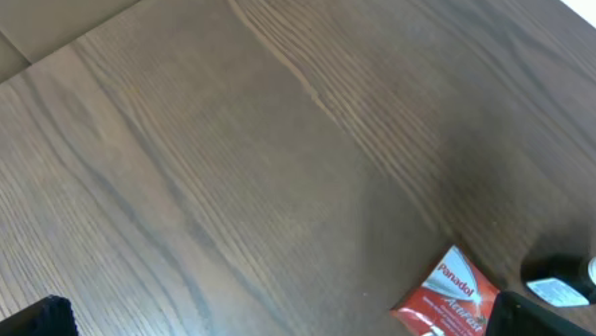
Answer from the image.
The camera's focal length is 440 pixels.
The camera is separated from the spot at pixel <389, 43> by 55 centimetres.
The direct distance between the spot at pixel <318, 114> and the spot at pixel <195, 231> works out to 19 centimetres.
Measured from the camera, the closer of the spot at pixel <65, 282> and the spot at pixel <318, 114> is the spot at pixel <65, 282>.
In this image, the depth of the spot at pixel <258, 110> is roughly 51 centimetres.
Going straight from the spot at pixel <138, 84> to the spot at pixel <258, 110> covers 15 centimetres.
